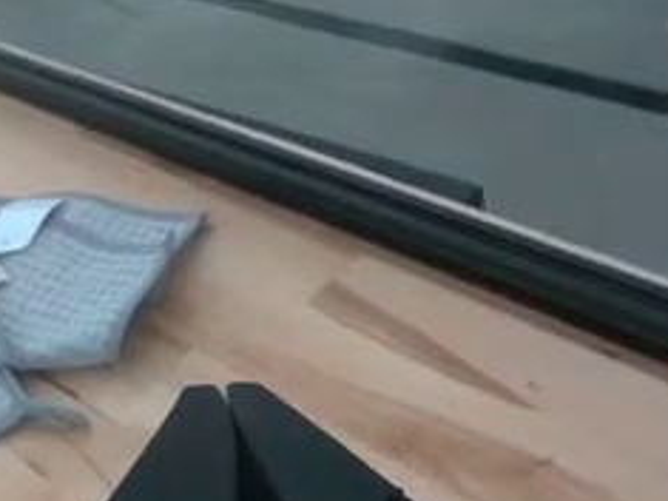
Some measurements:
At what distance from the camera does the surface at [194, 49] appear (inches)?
about 92.9 in
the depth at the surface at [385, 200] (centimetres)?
about 45.1 cm
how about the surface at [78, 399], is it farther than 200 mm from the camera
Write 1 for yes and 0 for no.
1
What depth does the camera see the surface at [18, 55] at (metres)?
about 0.593 m
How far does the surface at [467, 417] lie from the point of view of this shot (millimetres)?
about 371 mm
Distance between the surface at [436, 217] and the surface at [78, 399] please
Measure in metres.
about 0.181 m
